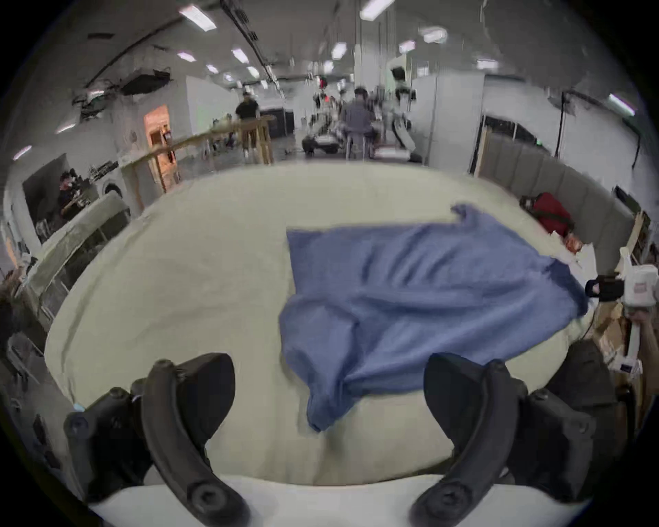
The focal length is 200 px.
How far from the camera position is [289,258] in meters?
0.334

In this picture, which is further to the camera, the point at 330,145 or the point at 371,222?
the point at 330,145

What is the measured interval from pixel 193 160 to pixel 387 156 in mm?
6280

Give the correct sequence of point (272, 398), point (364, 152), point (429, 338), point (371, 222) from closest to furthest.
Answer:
point (272, 398)
point (429, 338)
point (371, 222)
point (364, 152)

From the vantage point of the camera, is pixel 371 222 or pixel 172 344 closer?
pixel 172 344

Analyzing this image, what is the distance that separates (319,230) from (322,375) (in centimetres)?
29.5

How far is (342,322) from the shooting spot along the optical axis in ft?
0.715

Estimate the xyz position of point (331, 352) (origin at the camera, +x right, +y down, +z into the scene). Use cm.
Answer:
(0.2, 9.1, 18.8)

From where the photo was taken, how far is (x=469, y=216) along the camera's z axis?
0.470 m

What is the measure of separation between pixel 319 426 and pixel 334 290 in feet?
0.568

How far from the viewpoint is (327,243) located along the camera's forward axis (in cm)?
35.7

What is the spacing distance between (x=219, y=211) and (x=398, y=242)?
19.60 inches

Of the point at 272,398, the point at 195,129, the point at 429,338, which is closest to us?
the point at 272,398

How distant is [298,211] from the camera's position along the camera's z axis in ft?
1.579

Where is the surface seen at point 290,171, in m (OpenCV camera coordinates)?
(-0.181, -0.434, 0.830)

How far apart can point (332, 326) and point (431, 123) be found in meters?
3.823

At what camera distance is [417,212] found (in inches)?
19.68

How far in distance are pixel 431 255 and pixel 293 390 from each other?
1.044 feet

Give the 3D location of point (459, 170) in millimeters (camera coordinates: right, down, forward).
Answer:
(1959, -1423, 2310)

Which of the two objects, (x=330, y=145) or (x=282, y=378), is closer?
(x=282, y=378)

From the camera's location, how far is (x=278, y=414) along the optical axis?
0.151 meters

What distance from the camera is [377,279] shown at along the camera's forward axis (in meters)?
0.292

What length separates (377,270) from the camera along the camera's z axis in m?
0.307
